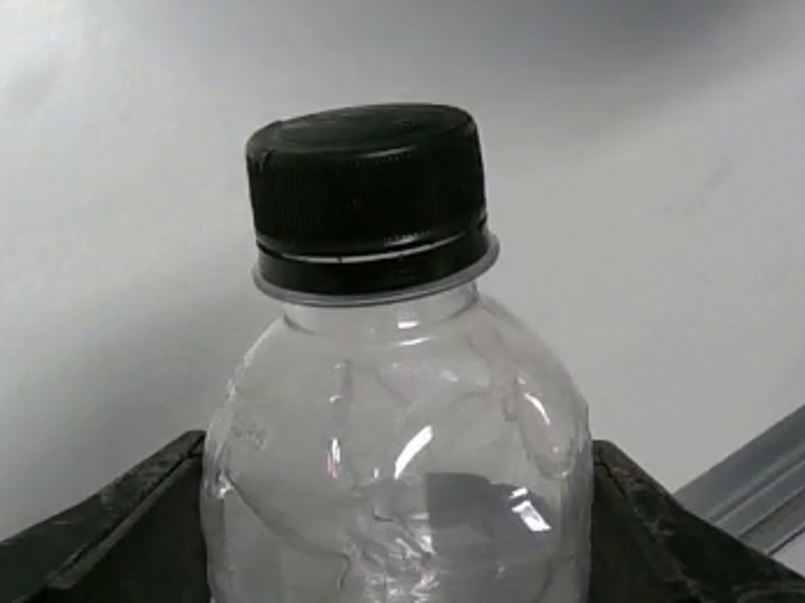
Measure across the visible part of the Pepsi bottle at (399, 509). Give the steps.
Real size ≈ 4.6 cm
Edges: (202, 520), (593, 499)
Apparent size = √((593 − 202)² + (520 − 499)²) = 392 px
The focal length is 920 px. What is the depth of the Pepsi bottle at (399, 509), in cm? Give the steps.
Distance from the camera = focal length × real size / apparent size = 920 × 4.6 / 392 = 10.8 cm
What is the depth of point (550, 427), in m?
0.121
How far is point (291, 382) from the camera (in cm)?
11.6
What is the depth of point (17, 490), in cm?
23.7
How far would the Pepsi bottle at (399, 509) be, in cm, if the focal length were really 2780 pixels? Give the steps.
Distance from the camera = focal length × real size / apparent size = 2780 × 4.6 / 392 = 32.6 cm
